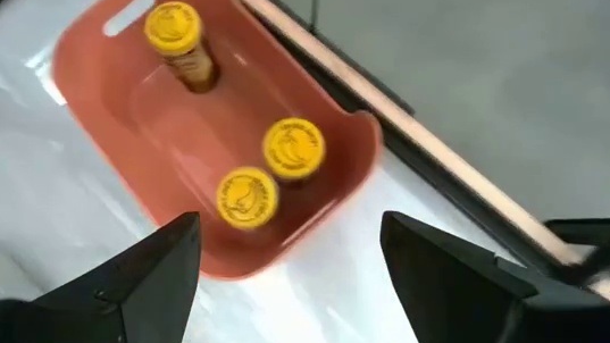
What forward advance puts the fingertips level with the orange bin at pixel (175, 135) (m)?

Around 0.32 meters forward.

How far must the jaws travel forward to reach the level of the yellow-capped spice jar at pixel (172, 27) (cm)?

Roughly 25 centimeters ahead of the tips.

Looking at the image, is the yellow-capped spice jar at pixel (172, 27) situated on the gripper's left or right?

Left, that's it.

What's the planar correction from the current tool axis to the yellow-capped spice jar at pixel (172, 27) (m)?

Move 0.09 meters left and 0.05 meters up.

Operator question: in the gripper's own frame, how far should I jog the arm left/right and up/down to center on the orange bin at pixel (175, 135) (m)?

Move the gripper 0.11 meters left and 0.06 meters down.

